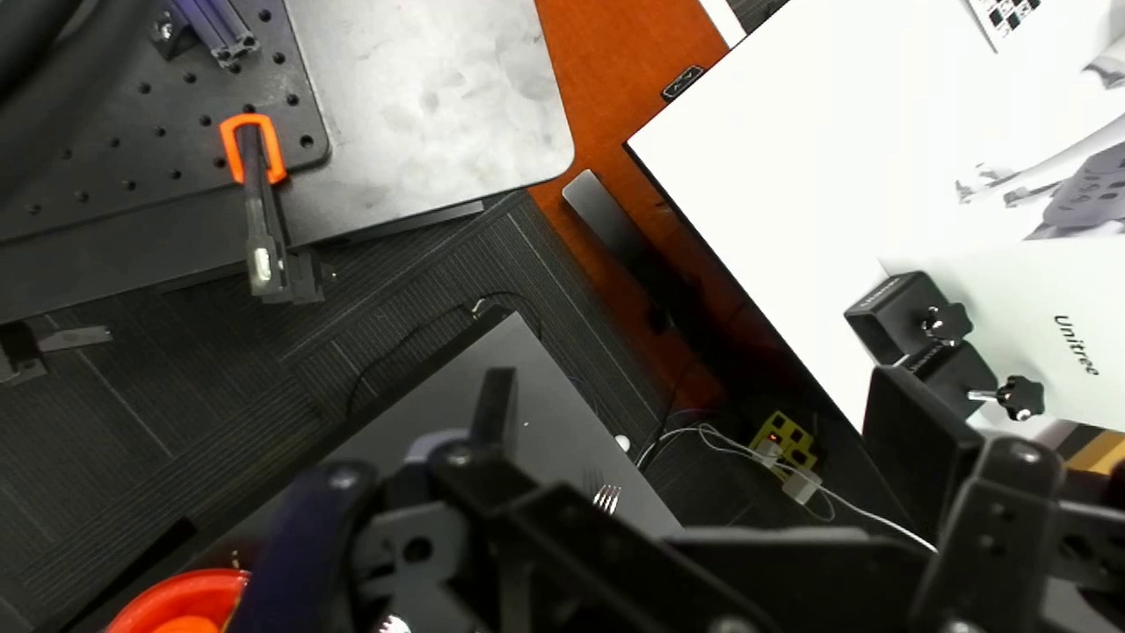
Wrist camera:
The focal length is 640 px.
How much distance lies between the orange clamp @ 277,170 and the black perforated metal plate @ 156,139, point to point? roughly 88 millimeters
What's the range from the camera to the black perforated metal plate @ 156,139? roughly 481 millimeters
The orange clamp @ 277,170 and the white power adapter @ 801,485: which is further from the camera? the white power adapter
